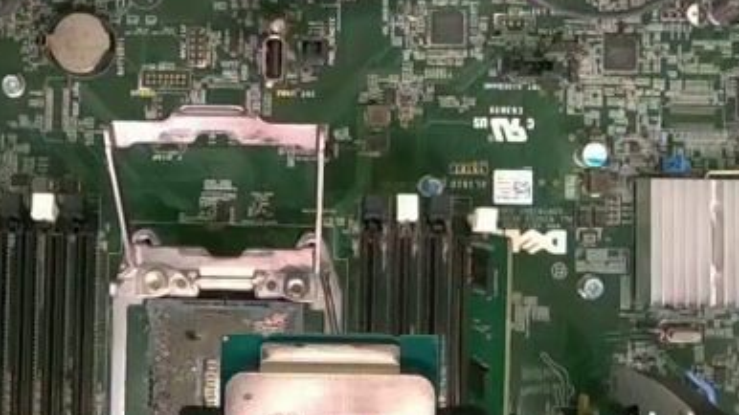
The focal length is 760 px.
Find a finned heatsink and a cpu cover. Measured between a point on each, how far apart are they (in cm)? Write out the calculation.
Finned heatsink: at (715, 240), depth ≈ 24.1 cm
Cpu cover: at (213, 178), depth ≈ 25.4 cm
Offset in the image plane ≈ 16.2 cm
Depth offset = 25.4 - 24.1 = 1.3 cm
Total distance = √(offset in the image plane² + depth offset²) = √(16.2² + 1.3²) = 16.3 cm
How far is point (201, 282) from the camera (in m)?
0.247
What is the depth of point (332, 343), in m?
0.164
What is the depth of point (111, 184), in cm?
25.4
